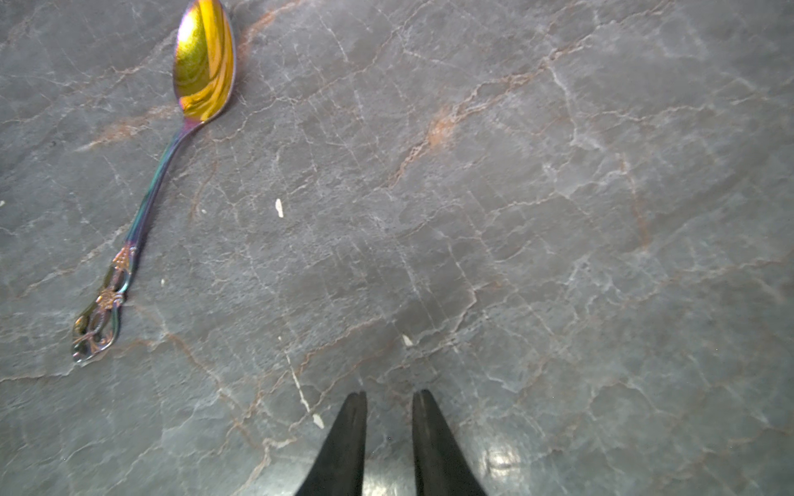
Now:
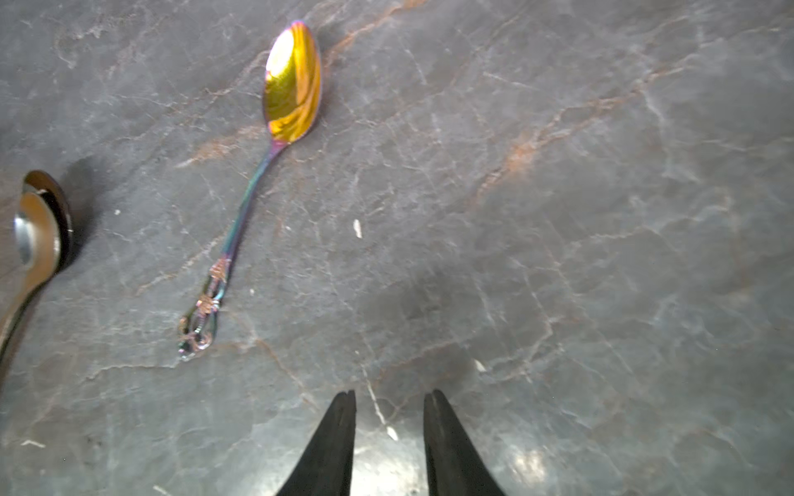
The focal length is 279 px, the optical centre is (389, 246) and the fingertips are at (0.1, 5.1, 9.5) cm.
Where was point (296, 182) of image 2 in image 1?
[213, 162]
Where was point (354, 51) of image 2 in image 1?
[274, 30]
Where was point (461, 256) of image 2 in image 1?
[386, 230]
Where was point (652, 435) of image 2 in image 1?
[573, 392]
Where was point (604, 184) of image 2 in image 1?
[519, 154]
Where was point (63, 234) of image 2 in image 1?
out of view
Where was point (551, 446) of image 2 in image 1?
[479, 415]
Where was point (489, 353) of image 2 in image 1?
[416, 326]
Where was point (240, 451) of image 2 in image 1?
[147, 463]
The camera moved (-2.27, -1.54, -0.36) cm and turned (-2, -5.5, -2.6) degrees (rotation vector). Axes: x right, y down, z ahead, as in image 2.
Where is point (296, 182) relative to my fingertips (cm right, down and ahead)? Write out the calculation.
Same point in image 1: (213, 162)
Lens distortion: small
Corrected for the turn = (213, 162) rotated by (2, 5.5, 2.6) degrees = (251, 149)
Disparity in x = 251 - 296 = -45 px
Pixels from centre = 251 - 389 = -138 px
Depth = (focal length * move right - pixels from centre * move ahead) / disparity = (279 * (-2.27) - (-138) * (-0.36)) / (-45) = (-633.33 - 49.68) / (-45) = -683.01 / (-45) = 15.2 cm
Right of the camera: about -5.1 cm
Down from the camera: about -3.3 cm
From the fingertips = (right, down, depth) - fingertips = (-5.1, -3.3, 15.2) - (0.1, 5.1, 9.5) = (-5.2, -8.4, 5.7) cm
Would the fingertips close on that exact spot? no
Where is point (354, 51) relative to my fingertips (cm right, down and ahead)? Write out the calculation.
Same point in image 1: (274, 30)
Lens distortion: small
Corrected for the turn = (274, 30) rotated by (2, 5.5, 2.6) degrees = (311, 17)
Disparity in x = 311 - 354 = -43 px
Pixels from centre = 311 - 389 = -78 px
Depth = (focal length * move right - pixels from centre * move ahead) / disparity = (279 * (-2.27) - (-78) * (-0.36)) / (-43) = (-633.33 - 28.08) / (-43) = -661.41 / (-43) = 15.4 cm
Right of the camera: about -2.0 cm
Down from the camera: about -10.1 cm
From the fingertips = (right, down, depth) - fingertips = (-2.0, -10.1, 15.4) - (0.1, 5.1, 9.5) = (-2.1, -15.2, 5.9) cm
Would the fingertips close on that exact spot? no
